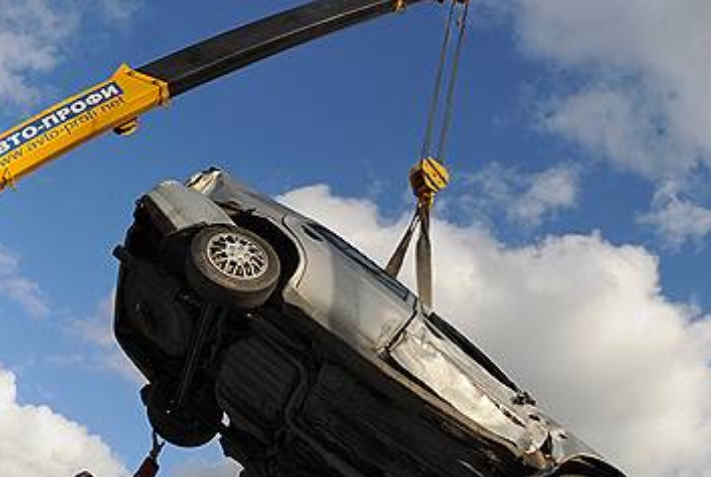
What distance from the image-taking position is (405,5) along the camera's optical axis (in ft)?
40.6

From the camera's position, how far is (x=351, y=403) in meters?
5.53

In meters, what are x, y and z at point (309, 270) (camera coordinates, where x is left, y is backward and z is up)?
(0.26, -5.58, -0.21)

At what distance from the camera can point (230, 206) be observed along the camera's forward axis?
19.6 feet

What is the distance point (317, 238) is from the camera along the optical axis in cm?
593

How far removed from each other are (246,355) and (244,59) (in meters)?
5.82

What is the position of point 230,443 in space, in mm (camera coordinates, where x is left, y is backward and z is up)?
(838, -6376, -1429)

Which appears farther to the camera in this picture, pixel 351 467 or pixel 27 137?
pixel 27 137

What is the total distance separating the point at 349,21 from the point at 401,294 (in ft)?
21.2

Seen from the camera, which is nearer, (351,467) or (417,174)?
(351,467)

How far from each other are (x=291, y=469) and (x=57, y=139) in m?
4.92

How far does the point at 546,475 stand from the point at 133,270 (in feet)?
9.37

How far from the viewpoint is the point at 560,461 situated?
215 inches

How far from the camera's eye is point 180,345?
231 inches

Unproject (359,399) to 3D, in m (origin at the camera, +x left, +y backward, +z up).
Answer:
(-0.03, -5.52, -0.99)

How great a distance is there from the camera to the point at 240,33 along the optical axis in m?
11.0

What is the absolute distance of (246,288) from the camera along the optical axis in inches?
211

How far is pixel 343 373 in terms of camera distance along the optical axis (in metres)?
5.52

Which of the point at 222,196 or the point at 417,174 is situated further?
the point at 417,174

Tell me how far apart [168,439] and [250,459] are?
587 mm

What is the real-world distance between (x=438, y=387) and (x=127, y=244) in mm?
2103
